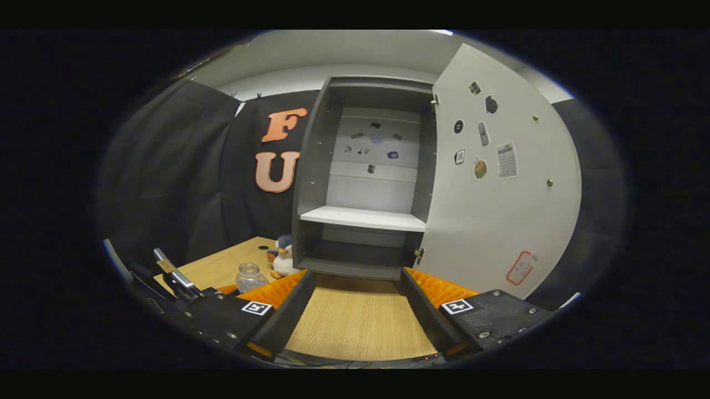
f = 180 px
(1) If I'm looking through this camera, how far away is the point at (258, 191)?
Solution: Roughly 1012 mm.
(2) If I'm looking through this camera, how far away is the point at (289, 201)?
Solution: Roughly 999 mm.
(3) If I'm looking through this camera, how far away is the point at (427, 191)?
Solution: Roughly 558 mm.
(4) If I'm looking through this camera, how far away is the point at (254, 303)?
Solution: Roughly 69 mm.
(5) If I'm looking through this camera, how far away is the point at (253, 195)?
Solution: Roughly 1019 mm.
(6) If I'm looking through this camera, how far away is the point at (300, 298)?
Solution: Roughly 103 mm.
